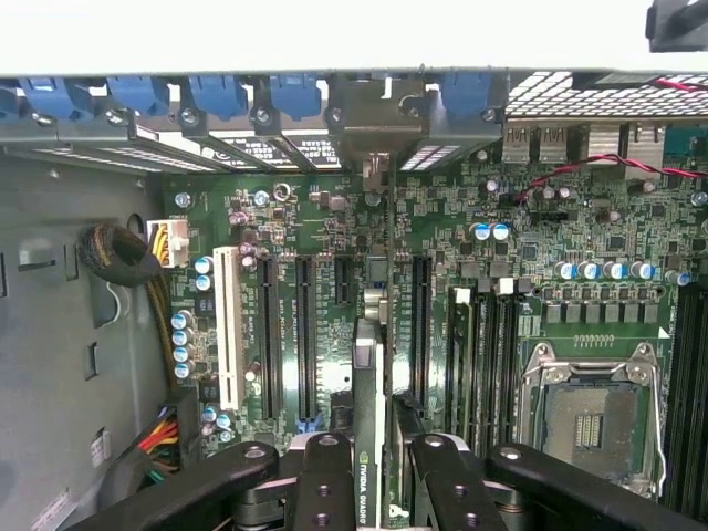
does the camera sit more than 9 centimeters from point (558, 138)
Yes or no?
Yes
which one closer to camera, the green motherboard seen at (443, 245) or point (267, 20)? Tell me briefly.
Pretty sure it's point (267, 20).
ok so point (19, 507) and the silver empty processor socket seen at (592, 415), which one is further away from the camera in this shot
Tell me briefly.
The silver empty processor socket seen at (592, 415), it's more distant.
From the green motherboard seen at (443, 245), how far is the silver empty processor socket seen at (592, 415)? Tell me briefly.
roughly 12.8 centimeters
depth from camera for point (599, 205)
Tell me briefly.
The camera is 22.6 centimeters from point (599, 205).
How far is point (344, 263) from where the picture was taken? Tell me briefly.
Around 23.1 centimeters.
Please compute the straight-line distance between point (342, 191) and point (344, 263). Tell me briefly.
I get 3.8 centimeters.
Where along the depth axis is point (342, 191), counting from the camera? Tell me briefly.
About 22.9 centimeters.
